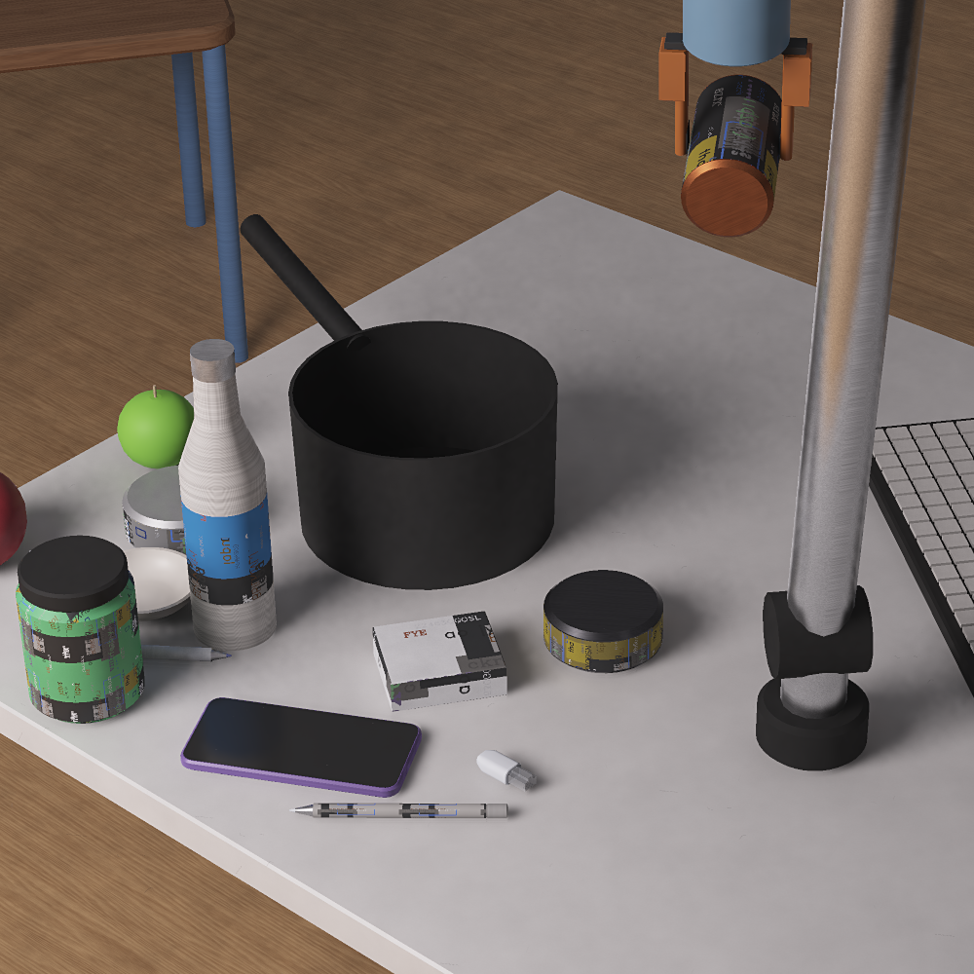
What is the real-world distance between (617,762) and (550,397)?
33.3 centimetres

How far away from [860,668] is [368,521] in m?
0.394

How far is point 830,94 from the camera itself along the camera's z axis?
4150 mm

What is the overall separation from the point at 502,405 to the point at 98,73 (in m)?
2.264

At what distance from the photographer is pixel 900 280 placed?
144.44 inches

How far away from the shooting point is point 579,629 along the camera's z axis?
193.7cm

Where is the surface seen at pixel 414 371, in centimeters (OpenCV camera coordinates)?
(-5.6, -9.0, 216.2)

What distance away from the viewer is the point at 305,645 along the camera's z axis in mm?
1986

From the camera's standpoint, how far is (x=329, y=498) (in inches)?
79.84

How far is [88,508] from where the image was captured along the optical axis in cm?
213.9

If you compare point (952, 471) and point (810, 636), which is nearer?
point (810, 636)

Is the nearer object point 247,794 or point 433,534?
point 247,794

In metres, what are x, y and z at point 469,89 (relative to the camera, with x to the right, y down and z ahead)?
(-0.026, -0.600, 4.190)

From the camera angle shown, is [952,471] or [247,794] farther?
[952,471]

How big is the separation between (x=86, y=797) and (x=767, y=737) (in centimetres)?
112.4

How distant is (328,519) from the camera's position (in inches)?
80.36

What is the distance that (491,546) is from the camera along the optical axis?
2035 mm
